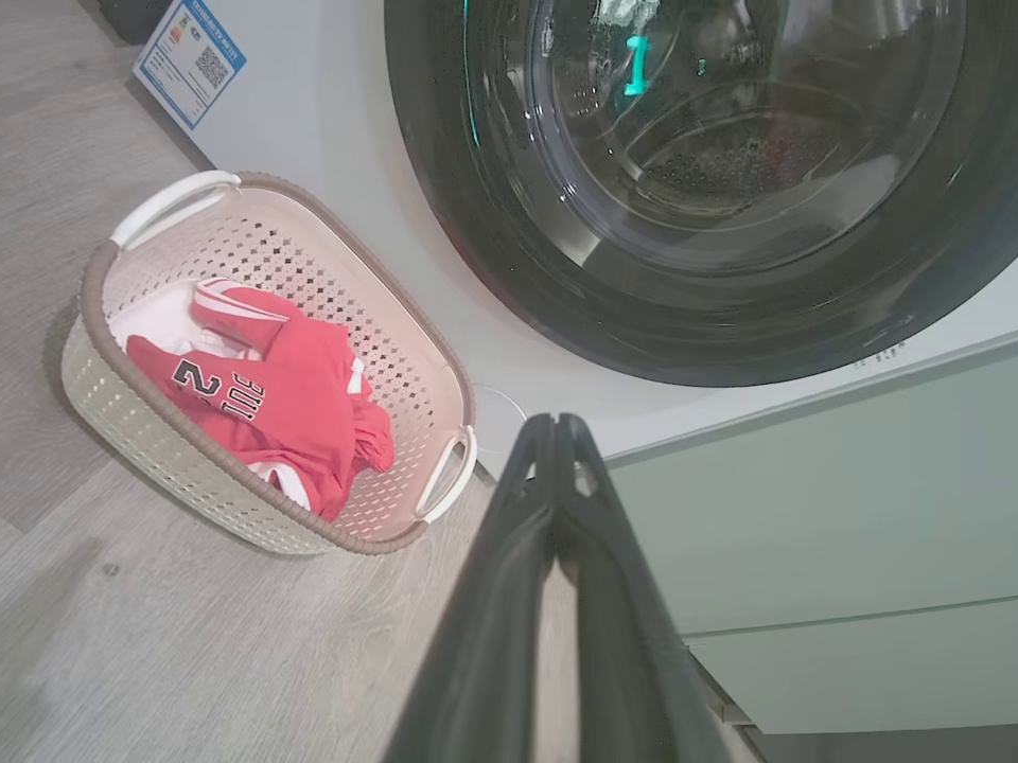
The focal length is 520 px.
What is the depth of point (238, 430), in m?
0.394
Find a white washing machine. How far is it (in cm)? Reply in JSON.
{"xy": [714, 208], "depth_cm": 47.4}
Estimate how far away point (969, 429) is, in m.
0.532
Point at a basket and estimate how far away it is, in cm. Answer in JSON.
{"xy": [243, 229], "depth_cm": 46.4}
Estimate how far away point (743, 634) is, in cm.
88.5
